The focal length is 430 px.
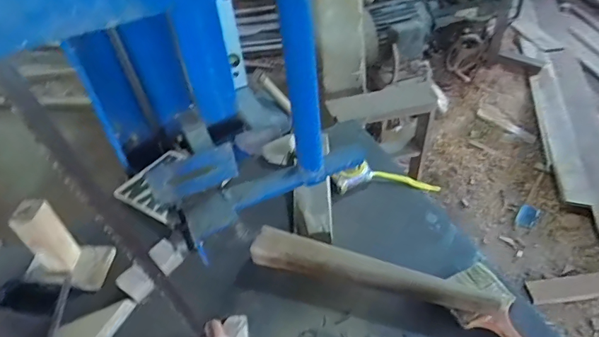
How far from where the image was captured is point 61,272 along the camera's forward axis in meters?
0.702

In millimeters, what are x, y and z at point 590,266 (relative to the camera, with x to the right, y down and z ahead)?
(976, 328, 1470)

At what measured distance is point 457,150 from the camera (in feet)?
6.204

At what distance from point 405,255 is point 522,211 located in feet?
3.707

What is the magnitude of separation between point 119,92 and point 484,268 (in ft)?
2.544

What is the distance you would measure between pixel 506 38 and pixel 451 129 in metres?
0.632

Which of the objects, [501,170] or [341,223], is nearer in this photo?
[341,223]

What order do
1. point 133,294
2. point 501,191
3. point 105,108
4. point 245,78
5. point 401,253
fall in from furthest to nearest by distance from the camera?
point 501,191, point 245,78, point 105,108, point 401,253, point 133,294

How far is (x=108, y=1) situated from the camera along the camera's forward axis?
26.4 cm

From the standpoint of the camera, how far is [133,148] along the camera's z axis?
1016 millimetres

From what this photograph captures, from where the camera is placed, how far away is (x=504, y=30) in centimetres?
217.7

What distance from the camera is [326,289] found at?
0.653 m

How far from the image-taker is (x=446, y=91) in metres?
1.999

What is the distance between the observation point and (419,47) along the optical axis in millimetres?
1611

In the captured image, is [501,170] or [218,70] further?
[501,170]

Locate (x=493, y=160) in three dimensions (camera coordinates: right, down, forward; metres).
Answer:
(0.821, -0.035, 1.832)

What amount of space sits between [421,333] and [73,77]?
741mm

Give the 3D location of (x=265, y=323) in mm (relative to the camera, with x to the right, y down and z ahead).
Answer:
(-49, 222, 630)

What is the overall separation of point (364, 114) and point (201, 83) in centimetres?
63.3

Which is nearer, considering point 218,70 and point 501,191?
point 218,70

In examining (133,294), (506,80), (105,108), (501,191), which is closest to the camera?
(133,294)

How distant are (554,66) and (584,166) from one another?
615 mm

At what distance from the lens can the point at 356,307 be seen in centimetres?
63.6
